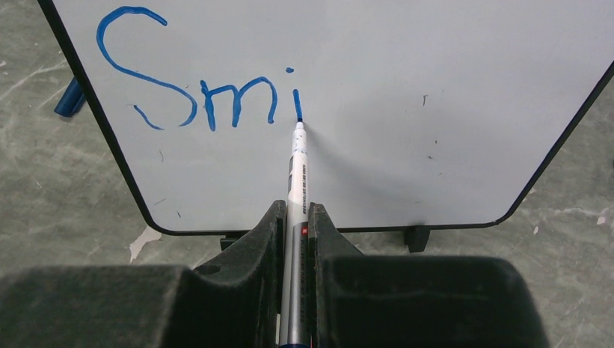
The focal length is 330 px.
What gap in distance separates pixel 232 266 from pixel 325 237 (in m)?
0.032

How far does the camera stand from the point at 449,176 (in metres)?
0.233

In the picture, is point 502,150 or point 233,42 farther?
point 502,150

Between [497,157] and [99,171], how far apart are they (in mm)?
327

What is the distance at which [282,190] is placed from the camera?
23.6 centimetres

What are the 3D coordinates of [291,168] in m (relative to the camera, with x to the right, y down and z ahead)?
(-0.008, -0.003, 0.164)

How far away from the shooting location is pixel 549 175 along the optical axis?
0.327m

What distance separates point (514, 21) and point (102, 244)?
335 mm

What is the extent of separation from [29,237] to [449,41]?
0.350m

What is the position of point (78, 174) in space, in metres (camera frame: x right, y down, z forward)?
(-0.203, 0.001, 0.290)

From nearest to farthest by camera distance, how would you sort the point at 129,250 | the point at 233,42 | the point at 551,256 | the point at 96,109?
the point at 233,42
the point at 96,109
the point at 129,250
the point at 551,256

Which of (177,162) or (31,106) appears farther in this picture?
(31,106)

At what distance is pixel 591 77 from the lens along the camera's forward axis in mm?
183

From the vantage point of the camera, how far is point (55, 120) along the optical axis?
29.9cm

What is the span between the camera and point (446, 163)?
0.736ft

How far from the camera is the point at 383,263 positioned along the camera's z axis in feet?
0.126

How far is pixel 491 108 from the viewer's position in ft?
0.637

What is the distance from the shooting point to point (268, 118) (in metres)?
0.194

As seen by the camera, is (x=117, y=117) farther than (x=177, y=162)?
No

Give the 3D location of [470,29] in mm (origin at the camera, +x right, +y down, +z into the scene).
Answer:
(83, -73, 161)

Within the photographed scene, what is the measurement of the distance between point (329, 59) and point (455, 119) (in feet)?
0.295

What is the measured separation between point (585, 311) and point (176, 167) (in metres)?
0.388

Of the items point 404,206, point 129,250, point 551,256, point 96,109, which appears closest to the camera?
point 96,109
